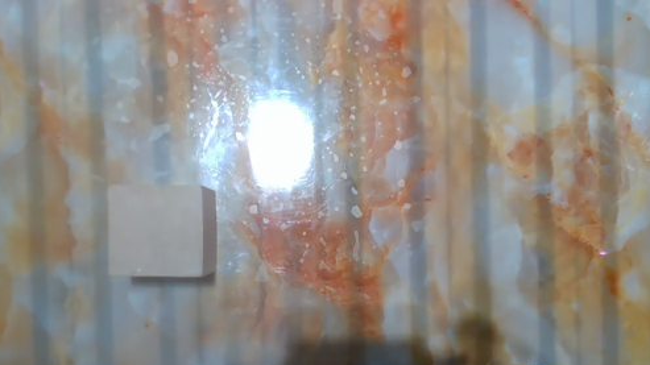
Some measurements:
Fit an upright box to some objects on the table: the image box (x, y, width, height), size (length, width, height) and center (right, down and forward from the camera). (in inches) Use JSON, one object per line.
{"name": "white cube block", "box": [108, 184, 108, 94], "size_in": [2.5, 2.2, 2.4], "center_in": [-4.1, 1.3, 15.3]}

